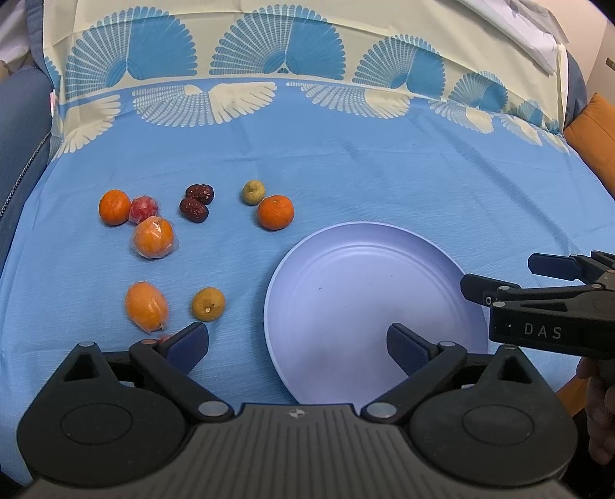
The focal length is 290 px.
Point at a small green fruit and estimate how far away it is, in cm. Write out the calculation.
Position in the image: (253, 191)
Endpoints: (243, 202), (263, 183)
Apparent size = √((263 − 243)² + (202 − 183)²) = 28 px
True size ≈ 2.9 cm
Depth = focal length × true size ÷ apparent size = 290 × 2.9 ÷ 28 = 30.0 cm
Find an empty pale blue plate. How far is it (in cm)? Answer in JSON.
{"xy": [368, 268], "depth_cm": 26.3}
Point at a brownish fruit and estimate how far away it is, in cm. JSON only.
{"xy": [208, 304], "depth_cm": 21.1}
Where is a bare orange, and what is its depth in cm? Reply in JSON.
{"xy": [276, 212], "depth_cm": 27.7}
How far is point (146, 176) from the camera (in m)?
0.316
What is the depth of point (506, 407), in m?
0.050
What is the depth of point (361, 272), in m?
0.260
